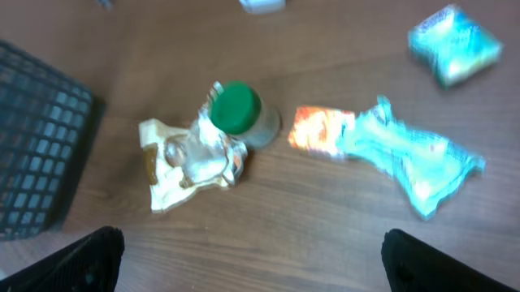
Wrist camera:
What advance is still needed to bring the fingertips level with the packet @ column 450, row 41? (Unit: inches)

8.6

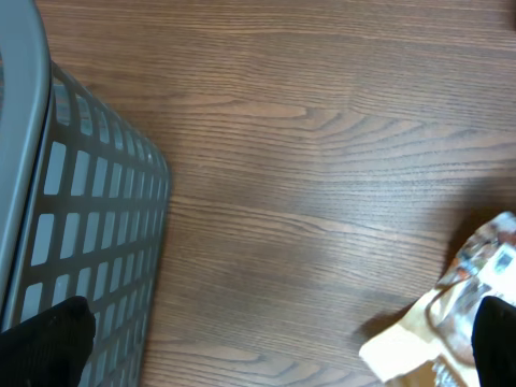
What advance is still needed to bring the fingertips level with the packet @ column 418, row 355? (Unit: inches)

7.1

